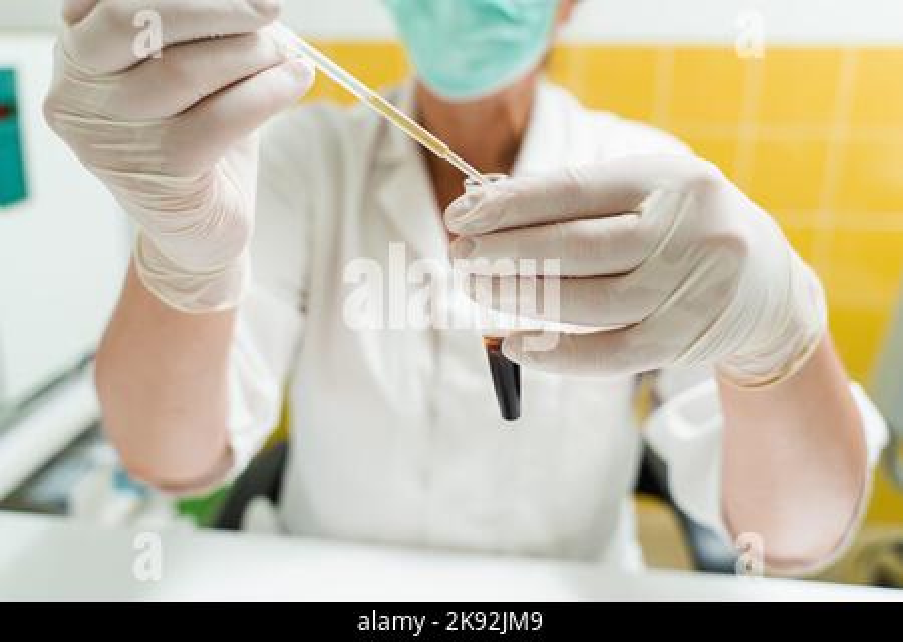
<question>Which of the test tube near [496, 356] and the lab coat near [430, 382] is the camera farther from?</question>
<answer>the lab coat</answer>
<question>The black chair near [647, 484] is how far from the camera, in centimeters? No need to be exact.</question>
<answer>88 centimeters</answer>
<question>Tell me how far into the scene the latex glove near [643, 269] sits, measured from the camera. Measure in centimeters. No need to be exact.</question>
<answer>50 centimeters</answer>
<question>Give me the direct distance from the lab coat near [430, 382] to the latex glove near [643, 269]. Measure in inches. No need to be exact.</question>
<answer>11 inches</answer>
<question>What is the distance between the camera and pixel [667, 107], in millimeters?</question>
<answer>974 millimeters</answer>
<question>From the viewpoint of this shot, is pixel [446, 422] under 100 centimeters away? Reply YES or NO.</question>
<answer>YES</answer>
